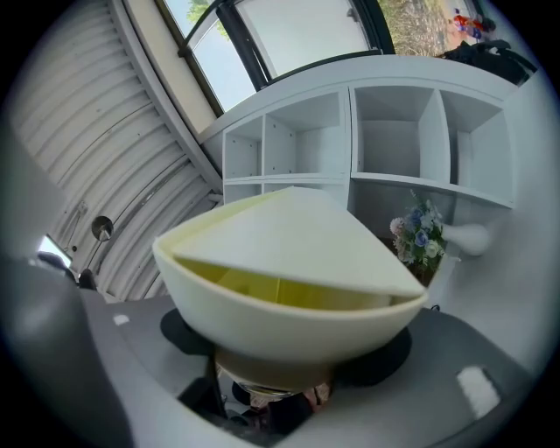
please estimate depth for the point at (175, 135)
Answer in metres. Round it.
1.01
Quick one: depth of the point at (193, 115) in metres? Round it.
0.93
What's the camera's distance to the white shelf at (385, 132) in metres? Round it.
0.40
